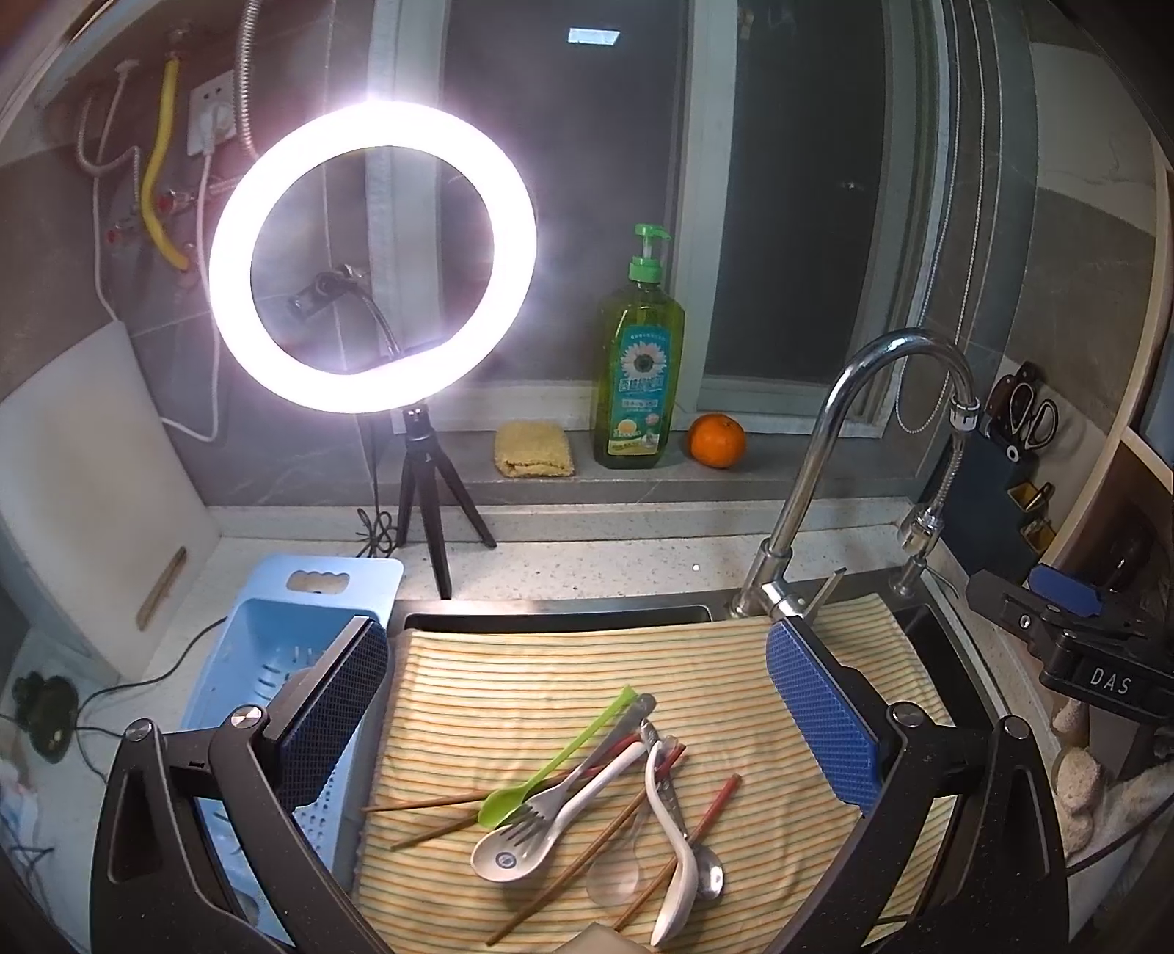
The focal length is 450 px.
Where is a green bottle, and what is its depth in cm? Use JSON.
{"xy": [642, 323], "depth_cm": 44.3}
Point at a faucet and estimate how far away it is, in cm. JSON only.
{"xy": [768, 594], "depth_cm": 43.1}
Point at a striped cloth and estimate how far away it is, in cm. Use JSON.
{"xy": [483, 710], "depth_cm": 34.6}
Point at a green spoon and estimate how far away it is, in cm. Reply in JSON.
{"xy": [503, 803], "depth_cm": 26.8}
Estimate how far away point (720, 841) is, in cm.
25.4
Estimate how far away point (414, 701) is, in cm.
34.3
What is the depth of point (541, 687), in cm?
36.9
